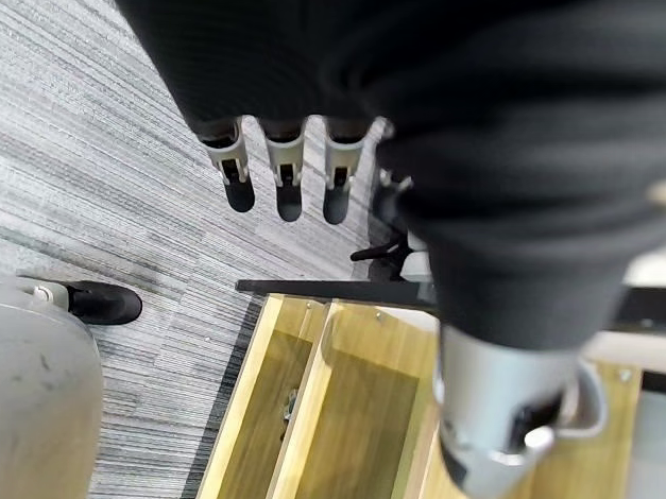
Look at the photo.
Of point (559, 42) and point (26, 161), the one farther from the camera is point (26, 161).
The actual distance between point (181, 149) and point (226, 155) is close to 20.5 in.
Seen from the camera, point (170, 284) lies at a depth of 22.5 in.
The 3D distance between point (289, 327) and point (170, 284) comes to 8.5 in.
Of point (346, 465) and point (181, 149), nearest the camera position is point (346, 465).
